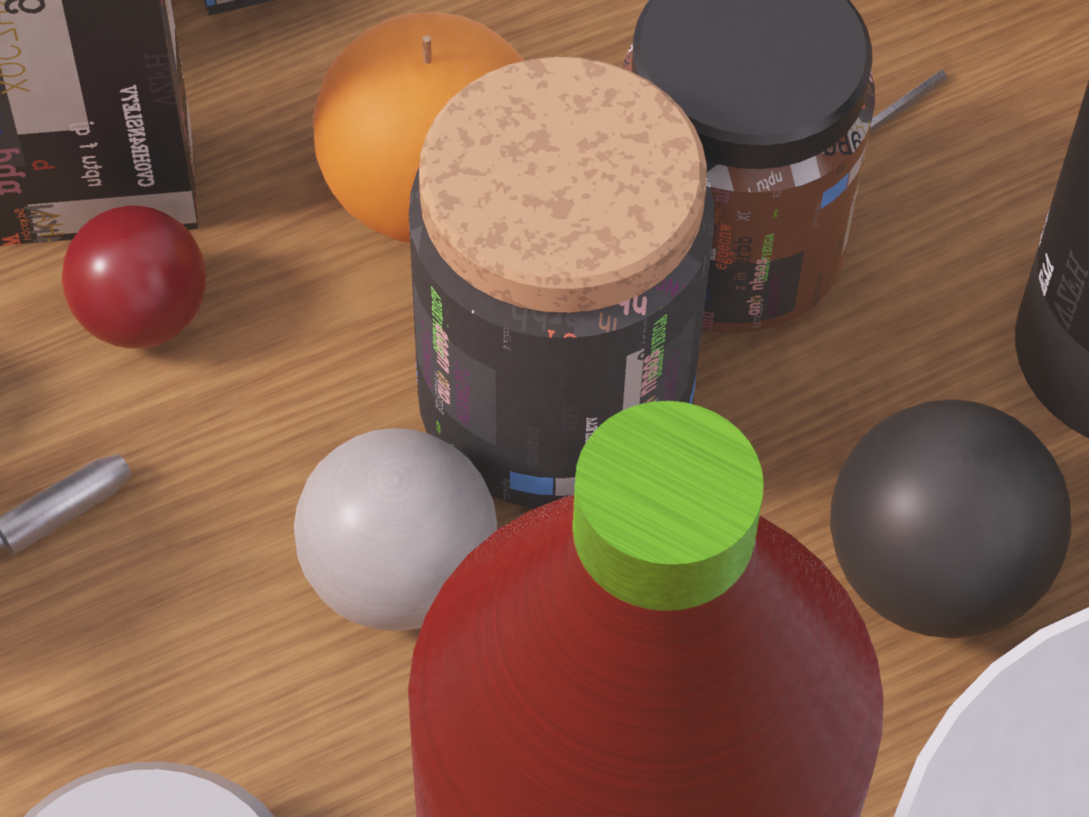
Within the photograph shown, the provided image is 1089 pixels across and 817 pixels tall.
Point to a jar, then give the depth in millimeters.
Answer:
(554, 265), 672 millimeters

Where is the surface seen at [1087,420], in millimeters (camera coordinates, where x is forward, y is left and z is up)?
(779, -162, -4)

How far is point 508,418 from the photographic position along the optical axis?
2.377 ft

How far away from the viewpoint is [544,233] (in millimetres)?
678

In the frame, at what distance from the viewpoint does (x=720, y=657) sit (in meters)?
0.435

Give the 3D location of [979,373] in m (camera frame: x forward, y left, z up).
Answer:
(0.797, -0.133, 0.011)

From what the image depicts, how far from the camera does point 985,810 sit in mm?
691

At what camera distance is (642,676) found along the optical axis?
1.425ft

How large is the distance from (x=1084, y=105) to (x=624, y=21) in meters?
0.204

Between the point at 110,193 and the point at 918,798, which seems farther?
the point at 110,193

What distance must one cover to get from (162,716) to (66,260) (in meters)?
0.141

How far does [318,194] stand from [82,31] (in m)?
0.117

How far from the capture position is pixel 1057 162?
33.05 inches

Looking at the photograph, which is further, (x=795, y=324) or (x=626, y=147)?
(x=795, y=324)

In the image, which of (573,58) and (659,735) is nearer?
(659,735)

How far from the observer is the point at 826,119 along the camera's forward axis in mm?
724

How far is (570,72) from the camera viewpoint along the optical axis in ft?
2.315

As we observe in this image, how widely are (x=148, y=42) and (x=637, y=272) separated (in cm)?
16.7
